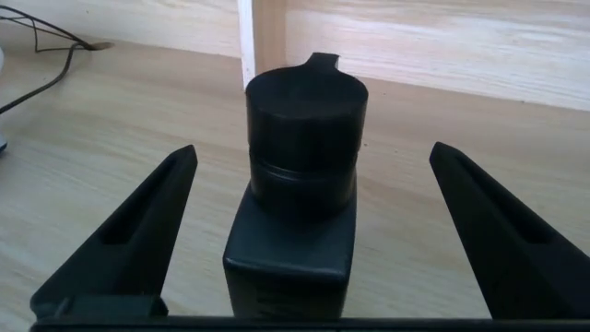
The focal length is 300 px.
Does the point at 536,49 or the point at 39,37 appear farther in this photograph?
the point at 39,37

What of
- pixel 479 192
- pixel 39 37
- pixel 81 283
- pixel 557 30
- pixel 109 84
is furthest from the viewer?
pixel 39 37

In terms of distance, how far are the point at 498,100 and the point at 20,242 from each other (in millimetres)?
493

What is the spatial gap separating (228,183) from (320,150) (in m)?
0.191

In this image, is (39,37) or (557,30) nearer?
(557,30)

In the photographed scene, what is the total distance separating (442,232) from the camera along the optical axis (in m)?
0.212

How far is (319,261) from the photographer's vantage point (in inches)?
3.09

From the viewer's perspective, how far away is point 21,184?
247mm

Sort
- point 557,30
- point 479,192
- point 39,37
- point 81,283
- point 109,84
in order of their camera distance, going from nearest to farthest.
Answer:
1. point 81,283
2. point 479,192
3. point 557,30
4. point 109,84
5. point 39,37

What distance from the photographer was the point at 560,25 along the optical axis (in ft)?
1.064

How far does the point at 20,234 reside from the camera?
0.208m

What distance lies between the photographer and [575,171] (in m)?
0.267

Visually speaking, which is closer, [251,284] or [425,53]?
[251,284]

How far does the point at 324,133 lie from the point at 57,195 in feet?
0.862

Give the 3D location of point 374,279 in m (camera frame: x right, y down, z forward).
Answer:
(0.049, 0.071, 0.184)

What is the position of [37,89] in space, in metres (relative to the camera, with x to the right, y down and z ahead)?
(-0.326, -0.095, 0.378)

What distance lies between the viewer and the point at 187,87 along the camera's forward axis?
0.400 m

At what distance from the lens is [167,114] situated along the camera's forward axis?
342 millimetres

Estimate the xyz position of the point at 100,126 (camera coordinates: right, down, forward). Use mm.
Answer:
(-208, -41, 322)

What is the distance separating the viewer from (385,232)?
0.695 feet

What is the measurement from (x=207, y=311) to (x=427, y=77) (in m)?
0.379

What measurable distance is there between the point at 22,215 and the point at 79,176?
0.157 feet
